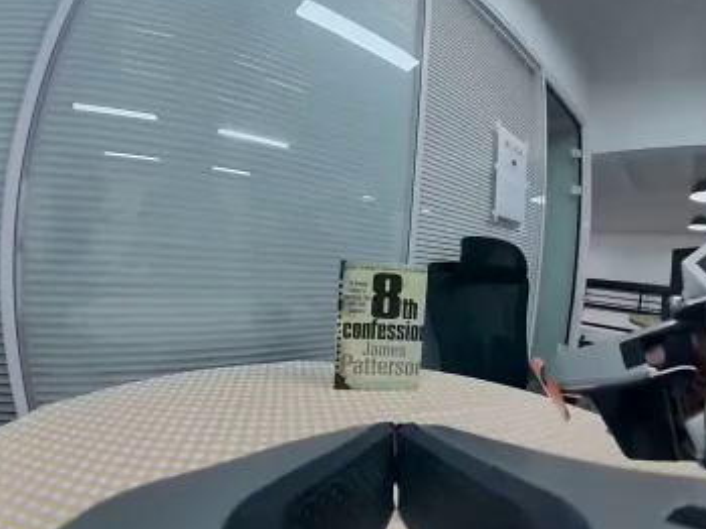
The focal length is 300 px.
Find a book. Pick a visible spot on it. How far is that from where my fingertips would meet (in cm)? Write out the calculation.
Where the fingertips would meet: pixel (403, 418), depth ≈ 11.0 cm
Book: pixel (382, 297), depth ≈ 57.1 cm
Ahead = object depth − fingertip depth = 57.1 − 11.0 = 46.1 cm
Right of the fingertips ≈ -0.8 cm
Down from the fingertips ≈ -1.7 cm
Straight-line distance = √(ahead² + right² + down²) = √(46.1² + (-0.8)² + (-1.7)²) = 46.1 cm
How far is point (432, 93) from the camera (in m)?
1.052
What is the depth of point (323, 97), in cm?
79.0
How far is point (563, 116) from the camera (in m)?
2.124
